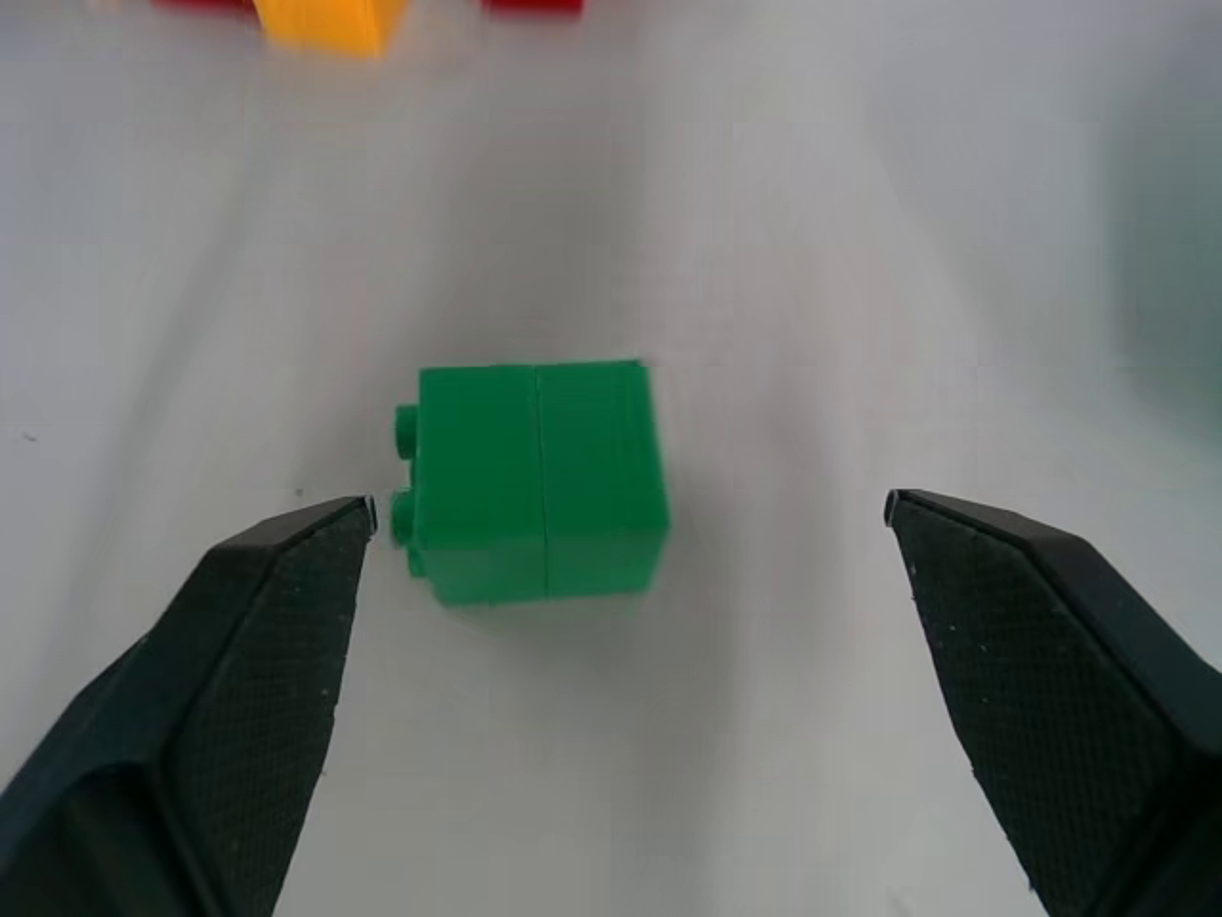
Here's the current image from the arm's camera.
### Check whether the width of the green block located at <537, 497> is under 8 cm. Format: JSON
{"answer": true}

### Find the depth of the green block located at <537, 497>. (Unit: centimetres) Format: JSON
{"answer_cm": 11.2}

